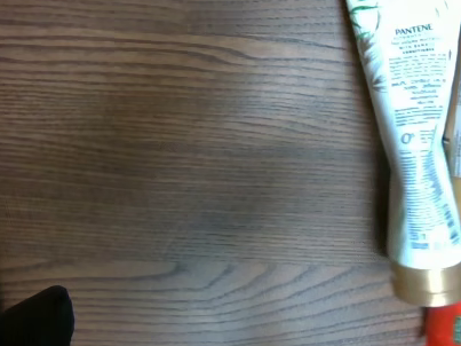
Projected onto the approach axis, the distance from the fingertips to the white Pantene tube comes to 17.4 cm.
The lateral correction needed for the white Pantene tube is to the right.
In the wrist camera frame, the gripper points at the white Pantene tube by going up.
